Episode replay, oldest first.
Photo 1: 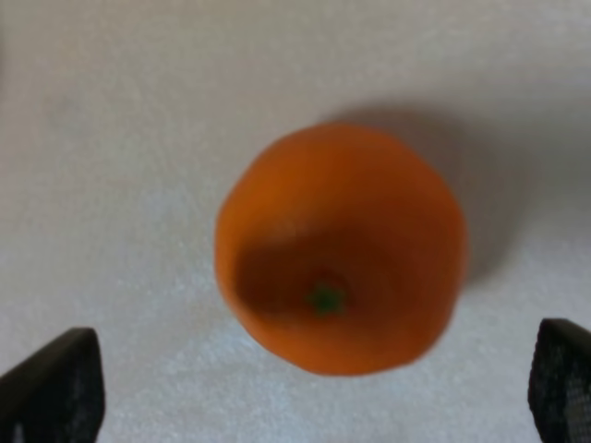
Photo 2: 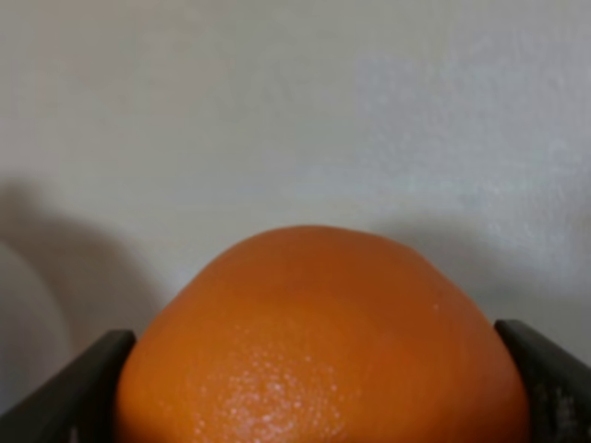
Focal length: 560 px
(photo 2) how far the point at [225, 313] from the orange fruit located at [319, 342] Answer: 0.015 meters
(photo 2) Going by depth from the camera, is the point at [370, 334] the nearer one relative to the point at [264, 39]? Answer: yes
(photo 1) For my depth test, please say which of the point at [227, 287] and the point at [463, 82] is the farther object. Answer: the point at [463, 82]
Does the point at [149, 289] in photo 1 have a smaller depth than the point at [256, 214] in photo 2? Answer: no
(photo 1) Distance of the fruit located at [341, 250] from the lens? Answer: 0.138 meters
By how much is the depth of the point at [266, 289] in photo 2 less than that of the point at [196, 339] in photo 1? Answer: 0.145 meters
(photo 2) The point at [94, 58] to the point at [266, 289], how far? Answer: 0.123 meters
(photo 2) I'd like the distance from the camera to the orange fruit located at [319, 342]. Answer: 0.076 meters
